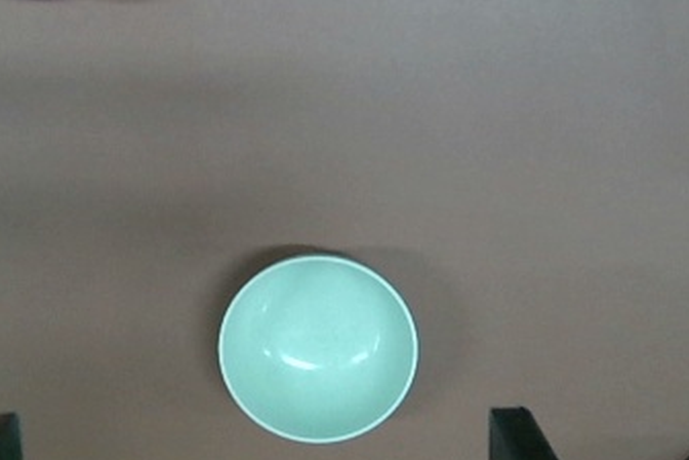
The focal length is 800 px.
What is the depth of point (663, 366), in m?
0.59
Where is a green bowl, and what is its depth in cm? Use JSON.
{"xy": [316, 337], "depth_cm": 58.0}
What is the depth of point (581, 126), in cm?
56.0
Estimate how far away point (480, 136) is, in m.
0.56
